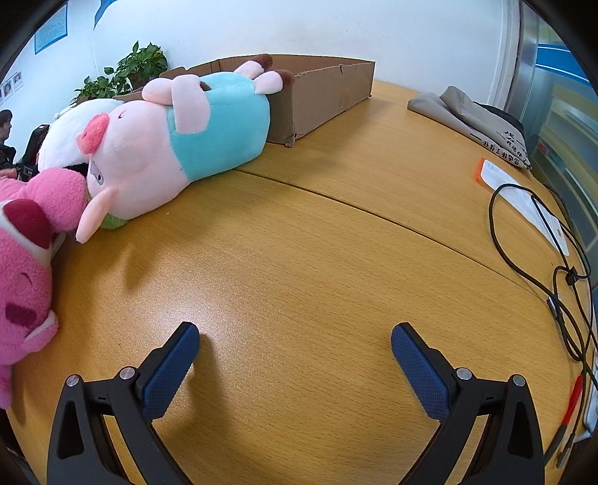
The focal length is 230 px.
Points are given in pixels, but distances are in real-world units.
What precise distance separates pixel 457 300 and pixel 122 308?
21.7cm

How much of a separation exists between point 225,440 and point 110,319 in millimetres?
104

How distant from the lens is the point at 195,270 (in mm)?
134

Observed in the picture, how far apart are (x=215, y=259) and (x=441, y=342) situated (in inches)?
5.72

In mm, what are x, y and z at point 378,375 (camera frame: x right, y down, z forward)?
(41, 58, 97)

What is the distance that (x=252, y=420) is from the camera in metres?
0.085

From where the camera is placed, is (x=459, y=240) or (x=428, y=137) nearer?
(x=459, y=240)

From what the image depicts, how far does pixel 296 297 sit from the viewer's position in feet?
0.407

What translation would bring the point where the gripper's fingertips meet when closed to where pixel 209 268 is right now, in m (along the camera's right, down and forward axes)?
(-0.054, -0.030, 0.006)

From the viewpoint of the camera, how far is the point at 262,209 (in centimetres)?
16.6

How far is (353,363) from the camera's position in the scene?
10.2 centimetres

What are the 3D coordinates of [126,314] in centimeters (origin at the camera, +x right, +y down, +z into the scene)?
(-10.7, 3.6, 11.4)

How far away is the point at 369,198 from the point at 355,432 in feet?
0.529

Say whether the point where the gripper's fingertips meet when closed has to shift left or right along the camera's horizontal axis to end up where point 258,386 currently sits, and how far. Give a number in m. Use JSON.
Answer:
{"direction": "left", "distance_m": 0.019}

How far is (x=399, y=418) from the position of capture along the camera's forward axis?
0.083m

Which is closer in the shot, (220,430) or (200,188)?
(220,430)

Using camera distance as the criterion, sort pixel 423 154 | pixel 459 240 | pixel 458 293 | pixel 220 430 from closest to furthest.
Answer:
1. pixel 220 430
2. pixel 458 293
3. pixel 459 240
4. pixel 423 154

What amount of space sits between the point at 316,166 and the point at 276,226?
0.271 ft

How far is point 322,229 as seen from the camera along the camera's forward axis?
0.153 meters

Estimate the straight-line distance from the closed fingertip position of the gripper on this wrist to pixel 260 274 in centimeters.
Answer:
3.5

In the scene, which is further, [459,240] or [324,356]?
[459,240]

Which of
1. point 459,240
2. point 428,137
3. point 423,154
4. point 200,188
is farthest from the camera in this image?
point 428,137

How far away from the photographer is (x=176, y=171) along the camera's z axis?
5.62 inches

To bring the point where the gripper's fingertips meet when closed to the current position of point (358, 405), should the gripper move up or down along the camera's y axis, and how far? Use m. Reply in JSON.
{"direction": "down", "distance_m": 0.033}

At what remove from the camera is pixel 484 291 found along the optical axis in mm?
121

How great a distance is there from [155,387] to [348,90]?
393 millimetres

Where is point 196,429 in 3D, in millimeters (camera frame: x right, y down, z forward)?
(-48, 83, 81)
